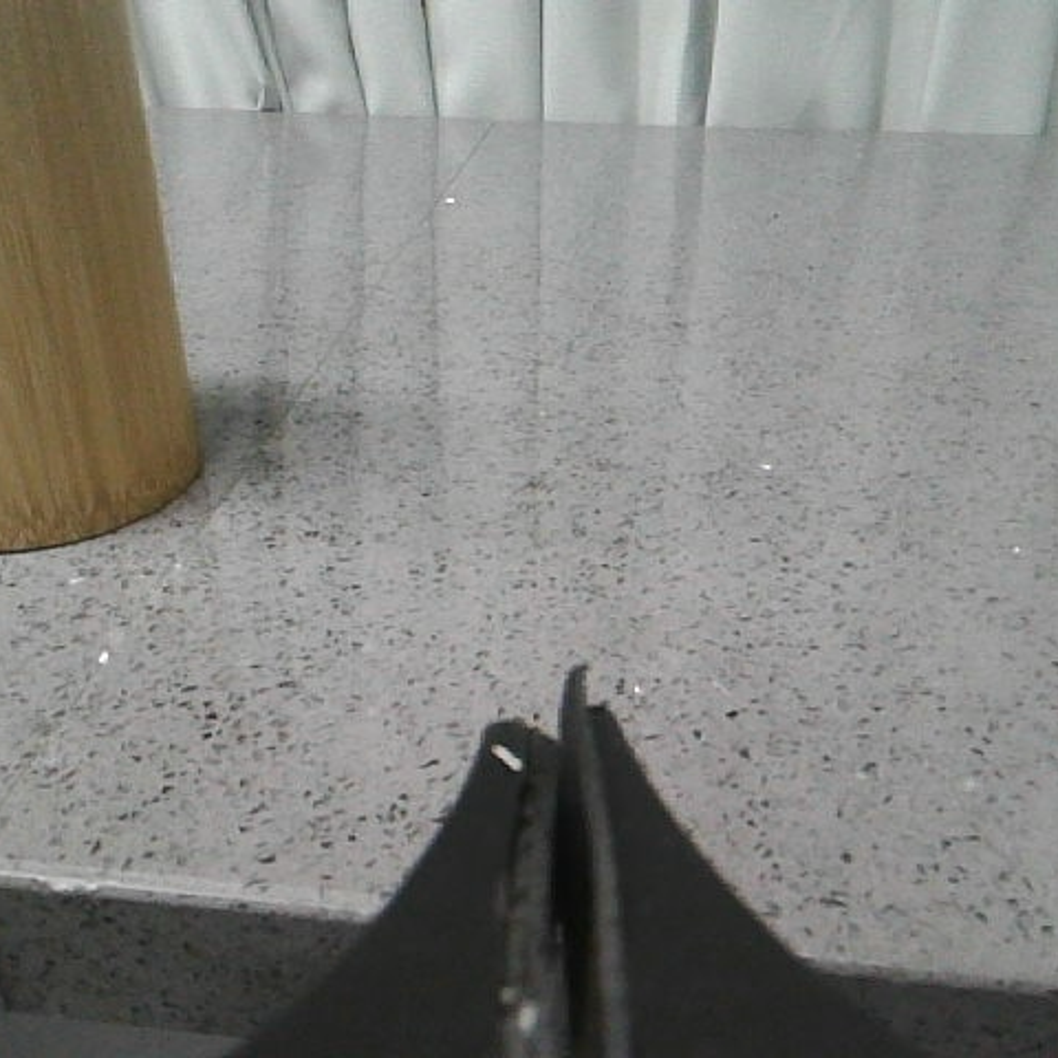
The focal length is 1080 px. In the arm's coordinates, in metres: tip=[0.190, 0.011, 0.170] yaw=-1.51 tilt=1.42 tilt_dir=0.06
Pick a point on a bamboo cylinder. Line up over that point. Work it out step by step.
Bamboo cylinder: at (7, 342)
Going straight down, the gripper lands: below the picture
Offset right in the picture: about -0.121 m
Offset up in the picture: about 0.147 m
Picture right, in the arm's axes = (cos(yaw), sin(yaw)) = (cos(-1.51), sin(-1.51)) = (0.061, -0.998)
Picture up, in the arm's axes = (-sin(yaw), cos(yaw)) = (0.998, 0.061)
Move = offset right * picture right + offset up * picture up = -0.121 * (0.061, -0.998) + 0.147 * (0.998, 0.061) = (0.139, 0.130) m
New position = tip + move = (0.190, 0.011) + (0.139, 0.130) = (0.329, 0.141) m
Distance to move = sqrt(0.139^2 + 0.130^2) = 0.190 m
Lined up to begin with (within 0.02 m)? 0.190 >= 0.02, so no
